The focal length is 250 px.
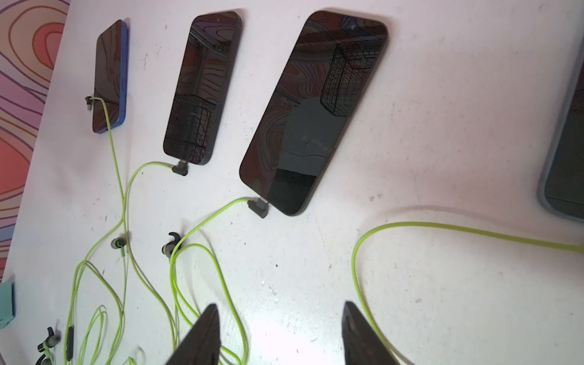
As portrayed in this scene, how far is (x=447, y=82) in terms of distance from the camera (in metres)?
0.167

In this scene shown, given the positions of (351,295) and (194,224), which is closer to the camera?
(351,295)

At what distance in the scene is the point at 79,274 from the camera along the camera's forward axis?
342 millimetres

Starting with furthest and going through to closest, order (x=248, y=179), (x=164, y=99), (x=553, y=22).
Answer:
1. (x=164, y=99)
2. (x=248, y=179)
3. (x=553, y=22)

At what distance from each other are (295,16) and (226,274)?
0.227 meters

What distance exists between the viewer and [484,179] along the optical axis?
154 millimetres

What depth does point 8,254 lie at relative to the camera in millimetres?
508

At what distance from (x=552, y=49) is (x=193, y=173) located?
0.928 ft

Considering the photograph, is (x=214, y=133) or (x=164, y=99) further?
(x=164, y=99)

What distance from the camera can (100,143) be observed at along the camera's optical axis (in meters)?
0.359

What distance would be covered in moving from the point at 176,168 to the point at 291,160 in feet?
0.460

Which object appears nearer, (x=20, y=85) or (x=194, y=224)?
(x=194, y=224)

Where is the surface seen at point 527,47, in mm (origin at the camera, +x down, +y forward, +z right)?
(-73, 150, 136)

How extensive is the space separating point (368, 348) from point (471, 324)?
0.114 meters

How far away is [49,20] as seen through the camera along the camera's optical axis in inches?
19.31

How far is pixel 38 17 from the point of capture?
1.562ft

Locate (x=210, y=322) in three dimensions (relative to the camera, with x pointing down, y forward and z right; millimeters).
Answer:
(40, 79, -25)

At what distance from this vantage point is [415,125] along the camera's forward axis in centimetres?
17.3

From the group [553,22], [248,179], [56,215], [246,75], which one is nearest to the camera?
[553,22]

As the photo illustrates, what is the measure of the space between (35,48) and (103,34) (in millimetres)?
258

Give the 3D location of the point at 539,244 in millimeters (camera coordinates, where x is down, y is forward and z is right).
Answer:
(30, 138, 128)

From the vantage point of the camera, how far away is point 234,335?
0.220 metres

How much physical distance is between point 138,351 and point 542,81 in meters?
0.398
